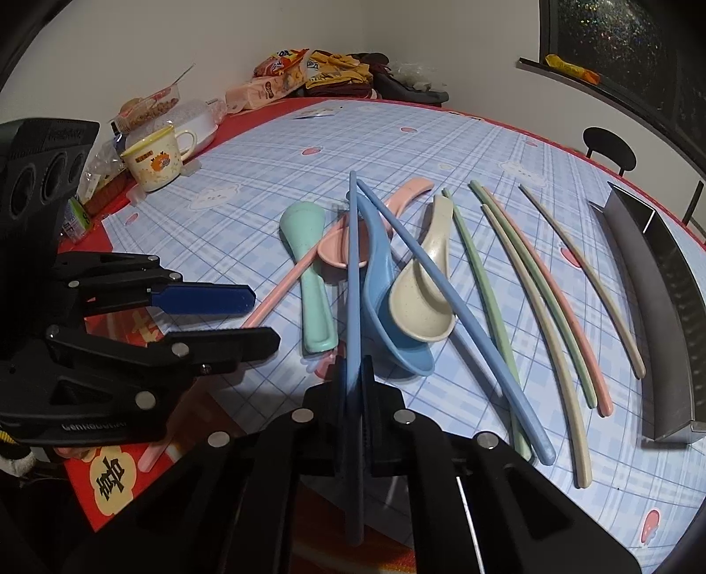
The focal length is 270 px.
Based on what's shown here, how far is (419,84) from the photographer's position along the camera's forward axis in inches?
31.48

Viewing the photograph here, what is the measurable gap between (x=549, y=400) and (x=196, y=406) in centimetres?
19.1

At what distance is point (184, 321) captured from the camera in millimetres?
160

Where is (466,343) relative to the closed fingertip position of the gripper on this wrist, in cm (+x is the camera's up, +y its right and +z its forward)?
(1.0, 6.1, 0.6)

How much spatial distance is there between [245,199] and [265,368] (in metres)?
0.19

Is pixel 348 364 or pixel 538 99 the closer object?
pixel 348 364

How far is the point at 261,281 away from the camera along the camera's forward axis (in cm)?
17.6

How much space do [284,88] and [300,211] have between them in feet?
2.51

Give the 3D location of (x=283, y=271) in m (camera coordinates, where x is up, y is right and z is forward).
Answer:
(0.015, -0.046, 0.181)

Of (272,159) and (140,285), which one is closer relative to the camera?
(140,285)

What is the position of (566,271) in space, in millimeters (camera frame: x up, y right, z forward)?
(17, 167, 161)

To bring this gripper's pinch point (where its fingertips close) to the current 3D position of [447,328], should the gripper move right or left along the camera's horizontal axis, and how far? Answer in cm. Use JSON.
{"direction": "right", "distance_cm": 4.5}

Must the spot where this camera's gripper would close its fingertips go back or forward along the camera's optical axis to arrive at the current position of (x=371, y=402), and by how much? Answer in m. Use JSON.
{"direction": "back", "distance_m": 0.041}

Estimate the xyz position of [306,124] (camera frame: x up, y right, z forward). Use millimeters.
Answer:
(307, -82, 419)

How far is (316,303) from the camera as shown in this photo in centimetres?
15.3

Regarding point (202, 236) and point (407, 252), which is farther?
point (202, 236)

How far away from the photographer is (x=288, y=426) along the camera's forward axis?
2.90 inches

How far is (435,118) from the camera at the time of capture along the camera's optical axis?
1.342 ft

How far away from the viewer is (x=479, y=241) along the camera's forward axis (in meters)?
0.19

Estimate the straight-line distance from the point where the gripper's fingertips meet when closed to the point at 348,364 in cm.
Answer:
1.7

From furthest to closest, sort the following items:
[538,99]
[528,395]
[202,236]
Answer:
1. [538,99]
2. [202,236]
3. [528,395]

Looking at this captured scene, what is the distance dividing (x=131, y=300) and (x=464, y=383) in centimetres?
18.1

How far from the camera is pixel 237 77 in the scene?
614mm

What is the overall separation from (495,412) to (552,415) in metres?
0.04

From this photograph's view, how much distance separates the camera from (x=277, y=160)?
0.31 meters

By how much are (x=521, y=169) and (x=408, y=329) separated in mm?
299

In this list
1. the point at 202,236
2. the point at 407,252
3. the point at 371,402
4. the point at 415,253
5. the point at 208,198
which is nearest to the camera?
the point at 371,402
